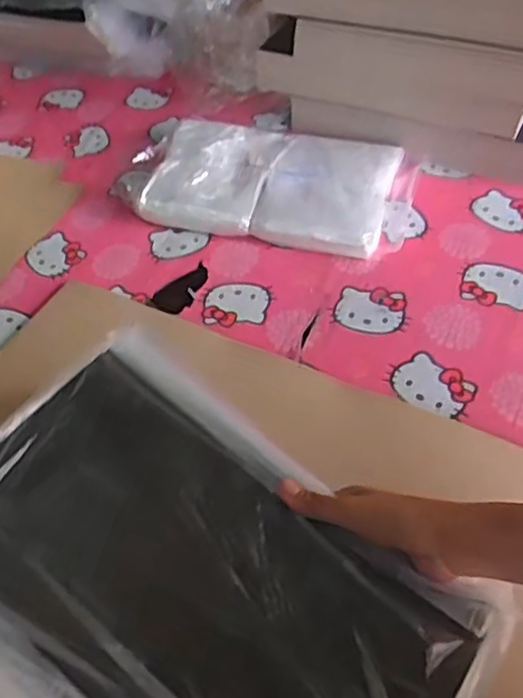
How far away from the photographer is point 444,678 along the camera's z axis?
1.527 ft

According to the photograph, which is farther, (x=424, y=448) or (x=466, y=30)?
(x=466, y=30)

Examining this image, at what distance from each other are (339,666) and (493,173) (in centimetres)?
76.3

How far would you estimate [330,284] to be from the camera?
86.0 centimetres

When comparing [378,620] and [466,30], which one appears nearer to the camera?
[378,620]

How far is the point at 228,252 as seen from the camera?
892mm

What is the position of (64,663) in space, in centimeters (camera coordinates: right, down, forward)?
(-13.1, 20.9, 43.7)

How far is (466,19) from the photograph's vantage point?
0.914m

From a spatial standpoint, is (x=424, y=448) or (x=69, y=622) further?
(x=424, y=448)

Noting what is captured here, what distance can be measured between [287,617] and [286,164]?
65.8cm

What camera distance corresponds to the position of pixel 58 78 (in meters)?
1.202

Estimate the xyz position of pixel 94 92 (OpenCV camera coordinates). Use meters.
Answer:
(-0.301, -0.463, 1.178)

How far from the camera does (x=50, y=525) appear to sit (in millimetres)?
491

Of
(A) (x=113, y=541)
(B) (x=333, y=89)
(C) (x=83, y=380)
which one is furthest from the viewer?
(B) (x=333, y=89)

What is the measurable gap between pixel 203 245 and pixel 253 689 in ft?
1.941

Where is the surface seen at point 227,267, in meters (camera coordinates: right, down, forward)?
(-0.045, -0.106, 0.873)

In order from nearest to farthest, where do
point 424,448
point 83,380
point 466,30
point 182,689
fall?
point 182,689
point 83,380
point 424,448
point 466,30

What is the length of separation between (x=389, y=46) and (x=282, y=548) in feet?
2.323

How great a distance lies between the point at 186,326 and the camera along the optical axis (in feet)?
2.568

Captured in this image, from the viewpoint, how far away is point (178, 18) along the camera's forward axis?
113.6cm

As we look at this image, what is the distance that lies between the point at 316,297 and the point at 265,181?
208mm

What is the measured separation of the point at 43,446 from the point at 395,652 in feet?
0.993

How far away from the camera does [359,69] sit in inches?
38.07
